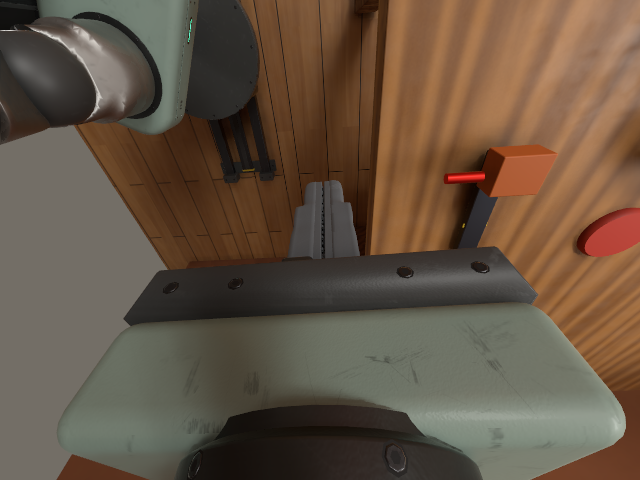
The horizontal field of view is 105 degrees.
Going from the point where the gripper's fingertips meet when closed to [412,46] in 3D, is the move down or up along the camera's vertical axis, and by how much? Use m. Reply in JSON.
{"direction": "up", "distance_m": 0.193}

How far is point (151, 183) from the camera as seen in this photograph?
1.38m

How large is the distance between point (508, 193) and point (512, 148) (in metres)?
0.06

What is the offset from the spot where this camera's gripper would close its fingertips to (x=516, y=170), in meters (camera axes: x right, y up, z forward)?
(0.240, 0.056, 0.143)

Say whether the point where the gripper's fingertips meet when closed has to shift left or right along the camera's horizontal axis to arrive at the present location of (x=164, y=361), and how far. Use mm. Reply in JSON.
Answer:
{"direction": "left", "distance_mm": 39}

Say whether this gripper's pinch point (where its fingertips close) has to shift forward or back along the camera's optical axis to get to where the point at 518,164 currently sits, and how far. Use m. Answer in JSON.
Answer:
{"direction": "forward", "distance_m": 0.138}

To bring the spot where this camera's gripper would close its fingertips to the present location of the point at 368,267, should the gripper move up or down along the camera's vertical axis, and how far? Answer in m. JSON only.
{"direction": "down", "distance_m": 0.038}

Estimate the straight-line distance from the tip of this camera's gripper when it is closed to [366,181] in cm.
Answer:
125.5

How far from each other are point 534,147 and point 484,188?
0.07 m

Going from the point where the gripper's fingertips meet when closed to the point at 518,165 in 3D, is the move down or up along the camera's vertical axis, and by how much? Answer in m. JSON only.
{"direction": "up", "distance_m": 0.061}

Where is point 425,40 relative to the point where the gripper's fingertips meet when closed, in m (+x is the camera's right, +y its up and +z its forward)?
(0.117, 0.197, 0.119)

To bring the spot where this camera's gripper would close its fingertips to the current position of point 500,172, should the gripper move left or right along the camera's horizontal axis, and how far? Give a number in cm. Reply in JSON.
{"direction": "right", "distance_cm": 22.1}

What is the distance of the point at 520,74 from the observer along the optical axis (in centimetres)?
29.9

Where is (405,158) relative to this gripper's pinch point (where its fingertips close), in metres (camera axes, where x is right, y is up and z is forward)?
(0.124, 0.091, 0.204)

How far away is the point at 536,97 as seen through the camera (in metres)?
0.31

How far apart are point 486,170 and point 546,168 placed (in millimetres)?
62

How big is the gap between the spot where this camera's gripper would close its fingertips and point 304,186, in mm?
1250

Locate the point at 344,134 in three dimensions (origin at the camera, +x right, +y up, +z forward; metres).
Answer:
(0.120, 0.515, 1.202)

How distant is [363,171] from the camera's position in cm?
131.9

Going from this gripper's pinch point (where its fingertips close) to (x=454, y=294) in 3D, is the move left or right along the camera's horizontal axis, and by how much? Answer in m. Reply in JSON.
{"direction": "right", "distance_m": 0.032}
